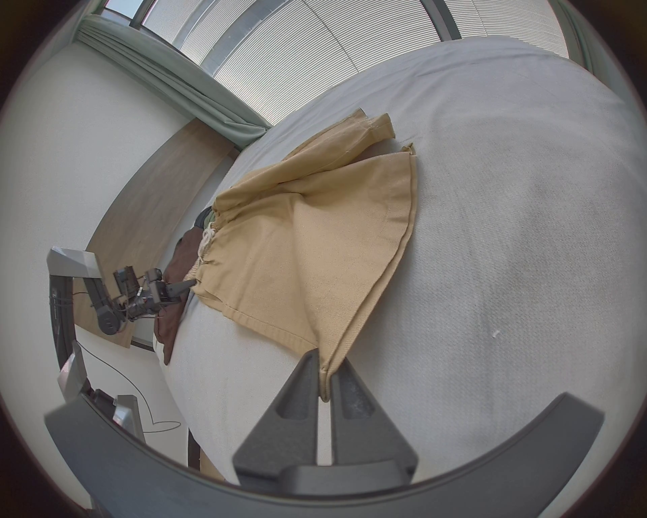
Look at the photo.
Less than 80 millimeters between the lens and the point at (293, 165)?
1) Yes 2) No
2) No
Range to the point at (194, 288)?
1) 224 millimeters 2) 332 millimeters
2) 332 millimeters
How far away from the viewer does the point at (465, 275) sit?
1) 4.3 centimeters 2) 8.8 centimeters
2) 8.8 centimeters
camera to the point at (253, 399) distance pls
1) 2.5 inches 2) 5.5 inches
2) 5.5 inches
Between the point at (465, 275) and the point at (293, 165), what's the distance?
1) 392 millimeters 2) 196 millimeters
2) 196 millimeters
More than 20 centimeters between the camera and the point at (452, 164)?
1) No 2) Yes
1) No
